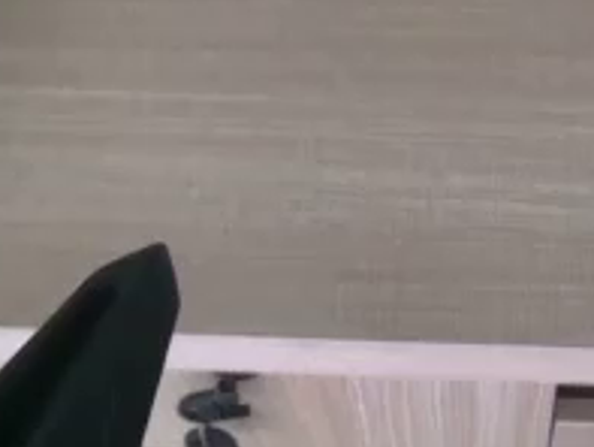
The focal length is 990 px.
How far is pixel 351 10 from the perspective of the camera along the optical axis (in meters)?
0.506

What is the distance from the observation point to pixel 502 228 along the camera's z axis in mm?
412

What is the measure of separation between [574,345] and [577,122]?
0.120 m

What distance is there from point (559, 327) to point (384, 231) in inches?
3.39

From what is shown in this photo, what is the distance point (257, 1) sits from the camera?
518 millimetres

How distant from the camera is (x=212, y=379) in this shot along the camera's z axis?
1.419ft

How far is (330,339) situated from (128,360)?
27.6cm

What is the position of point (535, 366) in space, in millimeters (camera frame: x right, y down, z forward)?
(95, 57, 379)

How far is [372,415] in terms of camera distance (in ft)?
1.519

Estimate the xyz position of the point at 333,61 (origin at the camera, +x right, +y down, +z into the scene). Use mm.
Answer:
(20, -76, 486)

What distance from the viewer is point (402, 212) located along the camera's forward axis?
0.423 metres

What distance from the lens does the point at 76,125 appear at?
47.9 centimetres

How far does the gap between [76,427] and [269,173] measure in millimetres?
347

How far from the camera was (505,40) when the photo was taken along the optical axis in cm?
48.3

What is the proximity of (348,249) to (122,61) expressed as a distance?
0.526 feet

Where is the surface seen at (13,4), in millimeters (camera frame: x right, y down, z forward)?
(-138, -108, 536)

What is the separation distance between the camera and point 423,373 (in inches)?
15.34
